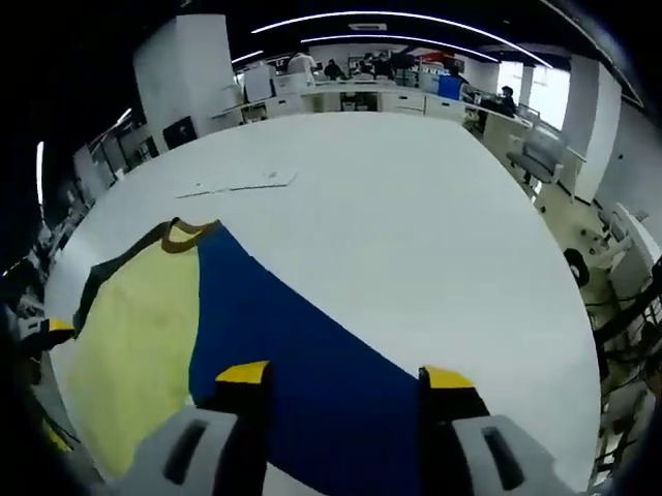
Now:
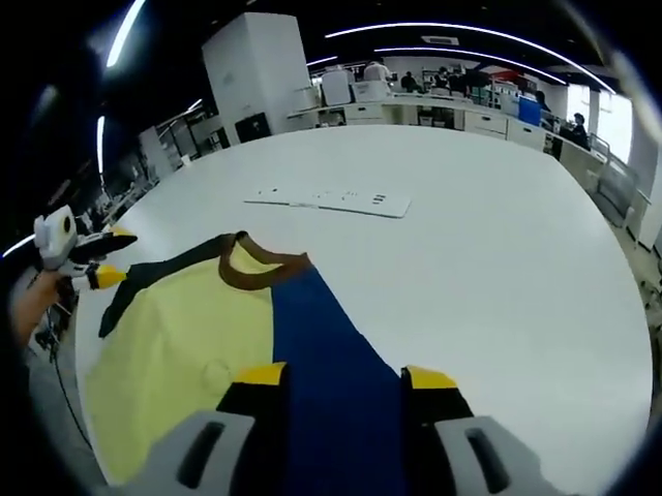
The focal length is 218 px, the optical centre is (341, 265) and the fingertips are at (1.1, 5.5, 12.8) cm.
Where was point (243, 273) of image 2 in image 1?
[179, 242]
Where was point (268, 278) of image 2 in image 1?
[196, 240]
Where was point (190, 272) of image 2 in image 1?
[141, 255]
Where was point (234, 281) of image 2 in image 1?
[173, 249]
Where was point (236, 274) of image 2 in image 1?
[174, 244]
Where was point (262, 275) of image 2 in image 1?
[192, 239]
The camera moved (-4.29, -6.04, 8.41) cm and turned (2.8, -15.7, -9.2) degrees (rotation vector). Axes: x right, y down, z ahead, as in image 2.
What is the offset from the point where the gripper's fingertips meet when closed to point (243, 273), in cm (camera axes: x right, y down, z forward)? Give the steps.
Same point in image 1: (179, 242)
Lens distortion: too large to triangulate
Estimated depth: about 22.6 cm
Right of the camera: about -10.9 cm
Down from the camera: about 0.8 cm
Offset = (right, down, depth) - fingertips = (-10.9, 0.8, 22.6) - (1.1, 5.5, 12.8) = (-12.0, -4.7, 9.8) cm
Would closing now pinch that exact spot? no
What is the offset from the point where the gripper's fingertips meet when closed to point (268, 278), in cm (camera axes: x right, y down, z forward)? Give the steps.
Same point in image 1: (196, 240)
Lens distortion: too large to triangulate
Estimated depth: about 21.5 cm
Right of the camera: about -7.5 cm
Down from the camera: about 1.3 cm
Offset = (right, down, depth) - fingertips = (-7.5, 1.3, 21.5) - (1.1, 5.5, 12.8) = (-8.6, -4.2, 8.7) cm
Would closing now pinch that exact spot? no
